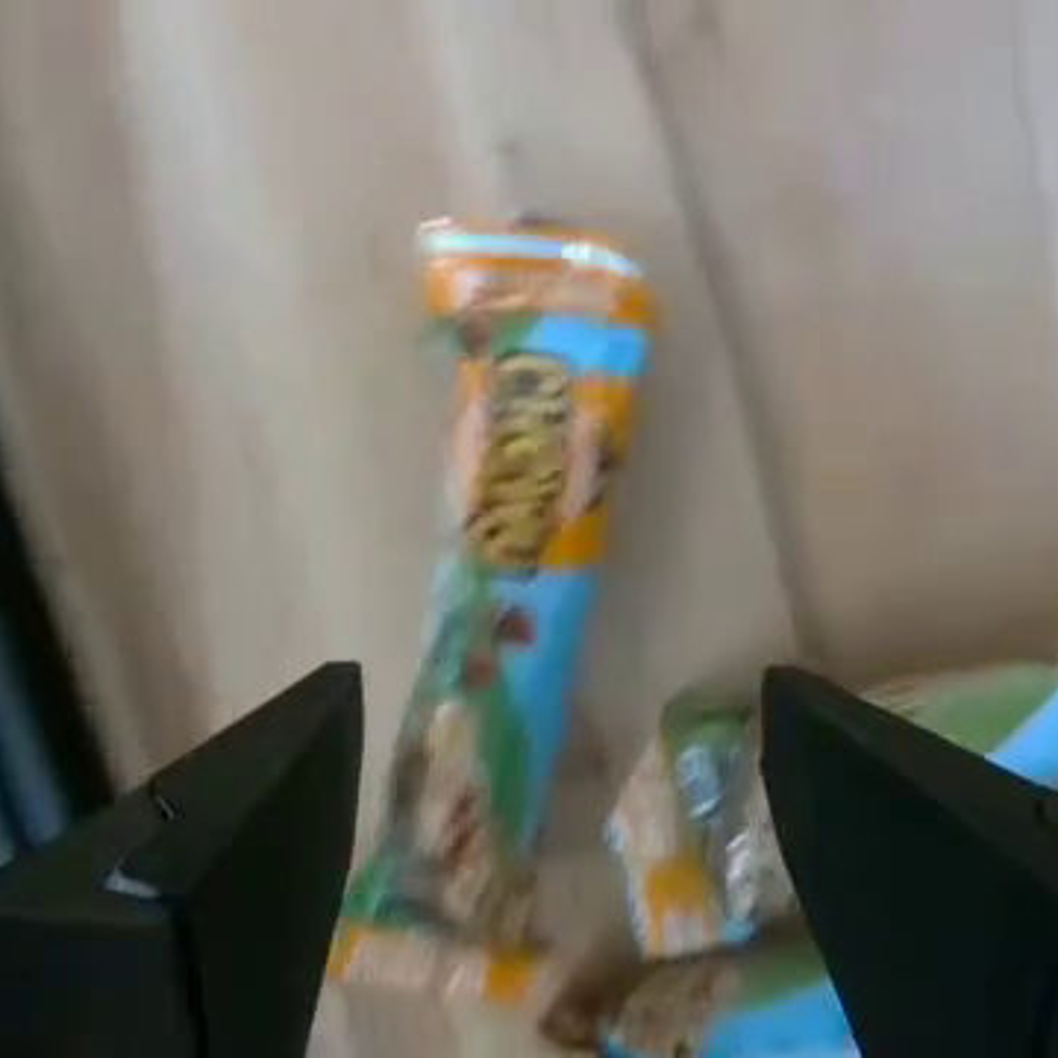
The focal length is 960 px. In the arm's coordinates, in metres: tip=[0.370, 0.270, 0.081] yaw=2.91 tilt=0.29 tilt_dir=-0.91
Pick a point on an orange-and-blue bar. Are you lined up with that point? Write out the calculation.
Orange-and-blue bar: pixel (521, 504)
Where the gripper would land: (612, 587)
Gap right in the picture ≈ -0.012 m
Gap up in the picture ≈ 0.018 m
Picture right, in the arm's axes = (cos(yaw), sin(yaw)) = (cos(2.91), sin(2.91)) = (-0.973, 0.230)
Picture up, in the arm's axes = (-sin(yaw), cos(yaw)) = (-0.230, -0.973)
Move = gap right × picture right + gap up × picture up = -0.012 × (-0.973, 0.230) + 0.018 × (-0.230, -0.973) = (0.008, -0.020) m
Goal = tip + move = (0.370, 0.270) + (0.008, -0.020) = (0.378, 0.250) m
Length of the move = √(0.008² + (-0.020)²) = 0.022 m
Lined up (within 0.02 m)? 0.022 ≥ 0.02, so no
